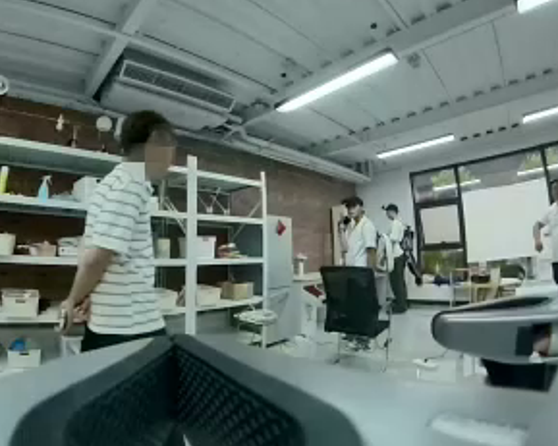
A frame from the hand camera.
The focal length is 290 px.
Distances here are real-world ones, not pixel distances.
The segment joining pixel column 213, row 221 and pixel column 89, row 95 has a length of 5.9 feet.
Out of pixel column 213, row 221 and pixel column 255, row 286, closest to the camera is pixel column 213, row 221.
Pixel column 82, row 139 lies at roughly 7.4 feet from the camera.
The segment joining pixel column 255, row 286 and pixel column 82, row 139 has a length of 7.9 feet.
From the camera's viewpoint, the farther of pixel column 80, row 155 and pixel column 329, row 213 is pixel column 329, row 213.
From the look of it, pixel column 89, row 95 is 7.4 feet from the camera.
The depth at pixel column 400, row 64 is 9.4 feet.
